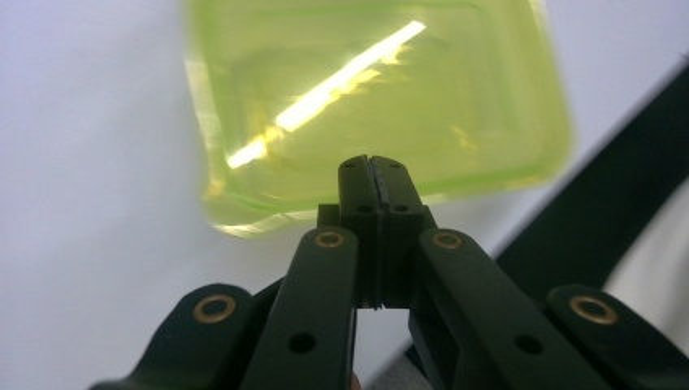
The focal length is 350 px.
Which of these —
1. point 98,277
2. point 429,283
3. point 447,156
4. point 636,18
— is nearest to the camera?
point 429,283

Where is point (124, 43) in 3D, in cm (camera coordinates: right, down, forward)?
(-10.9, -7.5, 17.3)

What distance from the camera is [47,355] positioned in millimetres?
148

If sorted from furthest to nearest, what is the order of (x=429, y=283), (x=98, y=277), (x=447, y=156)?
(x=447, y=156), (x=98, y=277), (x=429, y=283)

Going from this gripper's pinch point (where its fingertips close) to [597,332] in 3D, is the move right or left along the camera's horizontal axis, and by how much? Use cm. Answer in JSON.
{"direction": "right", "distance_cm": 3.4}

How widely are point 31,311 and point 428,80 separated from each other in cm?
22.1

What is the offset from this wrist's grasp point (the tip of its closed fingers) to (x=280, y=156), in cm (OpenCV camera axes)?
(-3.8, -1.5, 7.3)

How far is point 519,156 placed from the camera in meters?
0.207

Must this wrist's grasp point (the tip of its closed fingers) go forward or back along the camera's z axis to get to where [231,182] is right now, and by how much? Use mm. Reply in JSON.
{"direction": "forward", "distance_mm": 65}

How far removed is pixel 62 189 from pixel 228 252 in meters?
0.080

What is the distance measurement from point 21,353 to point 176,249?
0.236 feet

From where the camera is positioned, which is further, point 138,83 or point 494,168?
point 494,168

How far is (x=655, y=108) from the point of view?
0.762 feet

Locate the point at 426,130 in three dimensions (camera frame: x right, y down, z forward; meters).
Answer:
(0.046, -0.036, 0.198)

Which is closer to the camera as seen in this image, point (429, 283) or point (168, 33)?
point (429, 283)

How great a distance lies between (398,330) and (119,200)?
147mm

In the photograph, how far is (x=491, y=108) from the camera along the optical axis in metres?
0.208

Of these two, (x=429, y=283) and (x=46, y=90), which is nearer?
(x=429, y=283)

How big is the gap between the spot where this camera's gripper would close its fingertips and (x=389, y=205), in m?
0.024

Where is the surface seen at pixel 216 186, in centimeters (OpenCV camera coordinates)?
(-6.2, -0.5, 17.1)

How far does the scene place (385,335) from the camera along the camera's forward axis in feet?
0.567

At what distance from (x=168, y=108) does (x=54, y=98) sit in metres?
0.050

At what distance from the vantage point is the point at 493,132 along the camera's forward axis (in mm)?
207

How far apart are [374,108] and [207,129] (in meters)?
0.088

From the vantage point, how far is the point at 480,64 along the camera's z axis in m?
0.210

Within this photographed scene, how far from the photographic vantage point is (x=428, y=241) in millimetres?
77

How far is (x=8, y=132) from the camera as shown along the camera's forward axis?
159 millimetres
